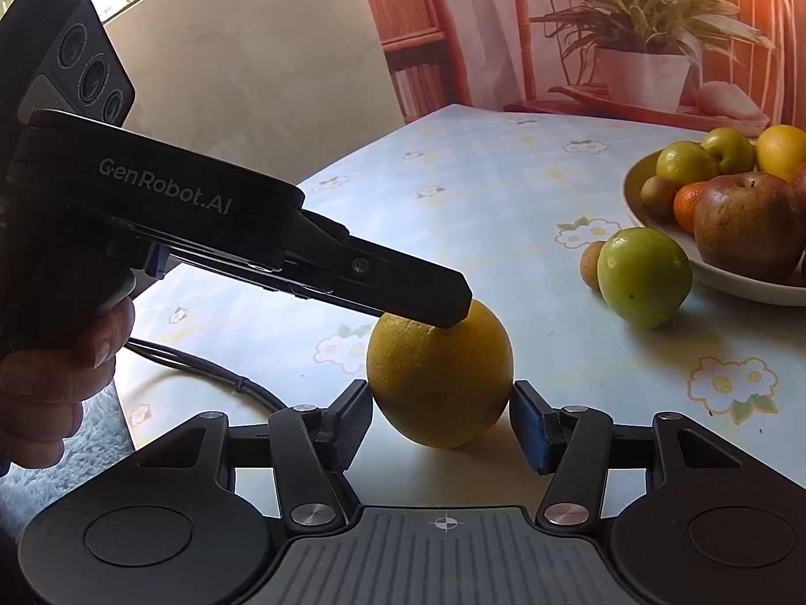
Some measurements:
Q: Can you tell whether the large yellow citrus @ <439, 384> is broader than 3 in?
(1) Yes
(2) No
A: (2) No
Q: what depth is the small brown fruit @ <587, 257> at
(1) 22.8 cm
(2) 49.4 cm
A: (1) 22.8 cm
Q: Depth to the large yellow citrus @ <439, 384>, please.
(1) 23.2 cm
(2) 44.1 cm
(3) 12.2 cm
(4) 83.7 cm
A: (3) 12.2 cm
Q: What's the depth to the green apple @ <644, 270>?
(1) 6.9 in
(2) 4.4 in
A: (1) 6.9 in
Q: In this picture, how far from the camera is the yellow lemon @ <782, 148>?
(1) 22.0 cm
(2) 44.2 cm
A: (1) 22.0 cm
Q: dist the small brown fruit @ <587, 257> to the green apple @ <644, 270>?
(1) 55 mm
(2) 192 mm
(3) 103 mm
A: (1) 55 mm
